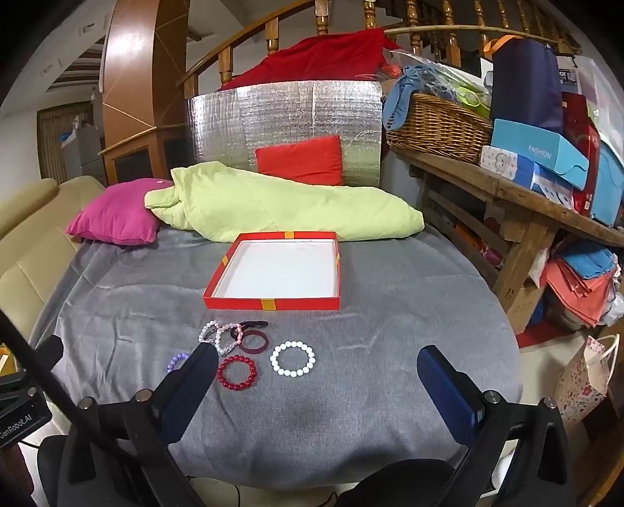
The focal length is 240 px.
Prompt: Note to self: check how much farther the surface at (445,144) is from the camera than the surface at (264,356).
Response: From the camera, the surface at (445,144) is more distant than the surface at (264,356) by 0.286 m.

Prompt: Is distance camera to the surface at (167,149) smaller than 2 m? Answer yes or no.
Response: Yes.

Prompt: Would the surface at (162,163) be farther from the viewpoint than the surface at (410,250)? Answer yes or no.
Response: Yes.

